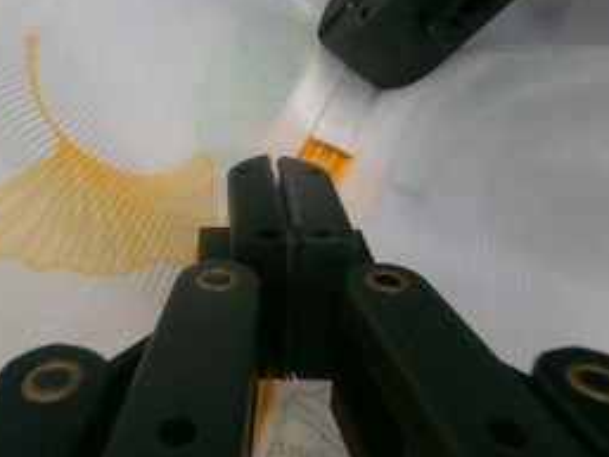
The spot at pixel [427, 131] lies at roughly 12.5 centimetres from the camera.
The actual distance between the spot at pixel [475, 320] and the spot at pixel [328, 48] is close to 6.7 centimetres.
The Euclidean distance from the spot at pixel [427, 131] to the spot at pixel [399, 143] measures 0.8 centimetres.
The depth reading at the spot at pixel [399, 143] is 12.2 centimetres.
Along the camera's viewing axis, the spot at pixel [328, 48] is 11.7 centimetres out.
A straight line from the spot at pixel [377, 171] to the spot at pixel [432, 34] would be 3.1 centimetres long.
